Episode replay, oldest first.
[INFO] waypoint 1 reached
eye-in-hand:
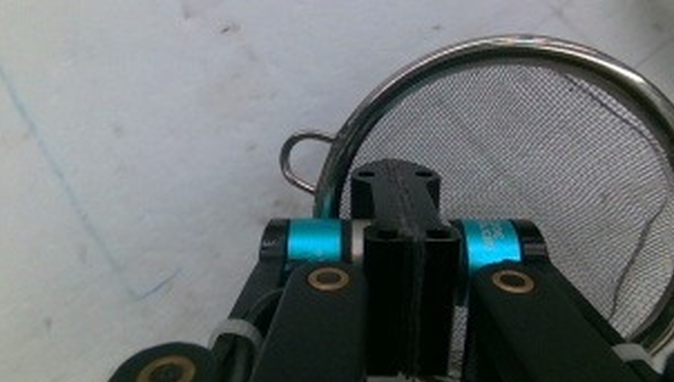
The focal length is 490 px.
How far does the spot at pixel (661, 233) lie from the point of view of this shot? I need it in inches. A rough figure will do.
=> 4 in
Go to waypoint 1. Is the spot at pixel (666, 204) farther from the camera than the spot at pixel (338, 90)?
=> no
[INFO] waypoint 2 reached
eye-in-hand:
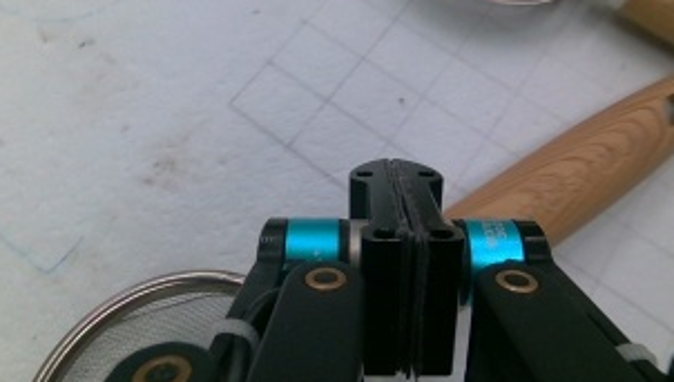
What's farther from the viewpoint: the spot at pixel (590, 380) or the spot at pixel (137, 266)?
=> the spot at pixel (137, 266)
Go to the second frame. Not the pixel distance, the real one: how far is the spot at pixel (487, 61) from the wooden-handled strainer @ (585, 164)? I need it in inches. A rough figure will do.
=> 2 in
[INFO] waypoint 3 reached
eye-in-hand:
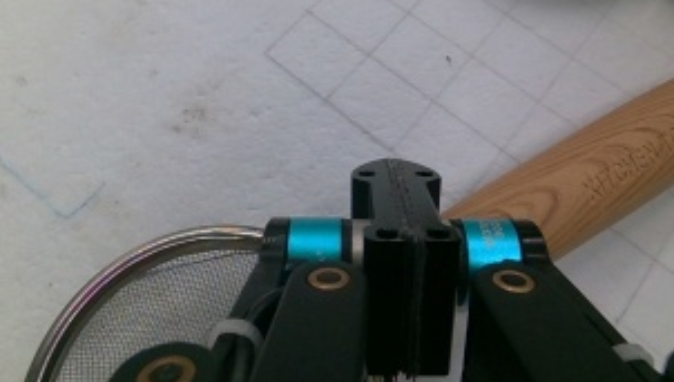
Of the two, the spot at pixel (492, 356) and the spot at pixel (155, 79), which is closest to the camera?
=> the spot at pixel (492, 356)
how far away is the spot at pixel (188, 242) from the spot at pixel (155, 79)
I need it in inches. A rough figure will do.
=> 2 in
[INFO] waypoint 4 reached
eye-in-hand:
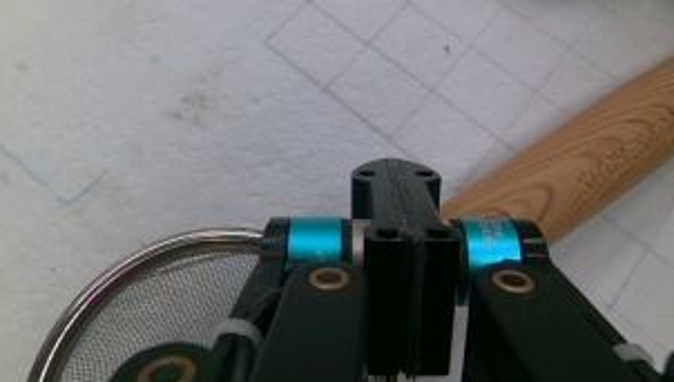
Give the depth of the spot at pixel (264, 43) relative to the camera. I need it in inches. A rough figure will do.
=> 6 in
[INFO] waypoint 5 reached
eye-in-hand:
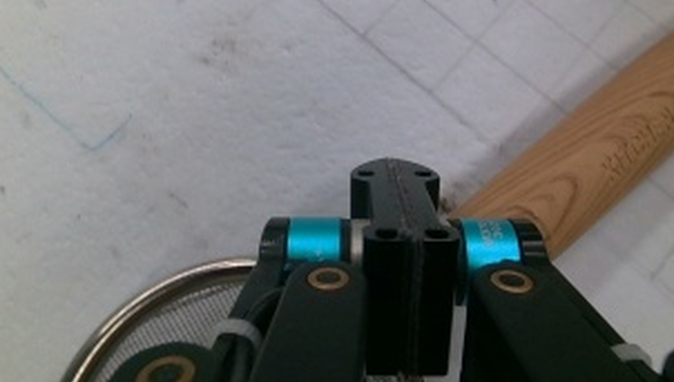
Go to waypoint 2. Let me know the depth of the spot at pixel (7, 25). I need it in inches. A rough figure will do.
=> 6 in
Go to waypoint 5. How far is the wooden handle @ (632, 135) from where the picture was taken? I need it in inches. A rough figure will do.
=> 4 in
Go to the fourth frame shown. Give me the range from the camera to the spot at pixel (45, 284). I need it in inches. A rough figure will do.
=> 5 in
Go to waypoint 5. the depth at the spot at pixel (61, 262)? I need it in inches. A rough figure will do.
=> 5 in
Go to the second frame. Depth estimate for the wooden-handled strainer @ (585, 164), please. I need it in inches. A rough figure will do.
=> 5 in
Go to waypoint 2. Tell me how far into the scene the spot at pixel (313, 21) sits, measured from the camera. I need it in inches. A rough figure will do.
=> 6 in
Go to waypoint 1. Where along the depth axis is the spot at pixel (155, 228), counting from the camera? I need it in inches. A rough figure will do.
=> 5 in
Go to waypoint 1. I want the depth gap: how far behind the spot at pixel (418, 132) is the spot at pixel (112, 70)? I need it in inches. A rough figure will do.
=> 1 in
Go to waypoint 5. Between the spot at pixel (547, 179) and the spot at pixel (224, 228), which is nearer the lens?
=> the spot at pixel (547, 179)
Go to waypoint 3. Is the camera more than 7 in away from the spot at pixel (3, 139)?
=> no
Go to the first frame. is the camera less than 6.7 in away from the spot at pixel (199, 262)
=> yes
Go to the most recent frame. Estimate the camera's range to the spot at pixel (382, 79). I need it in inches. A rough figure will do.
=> 5 in
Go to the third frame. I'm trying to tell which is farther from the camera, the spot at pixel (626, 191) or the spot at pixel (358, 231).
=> the spot at pixel (626, 191)
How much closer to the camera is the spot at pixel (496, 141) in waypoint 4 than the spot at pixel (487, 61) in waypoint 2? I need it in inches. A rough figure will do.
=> 1 in
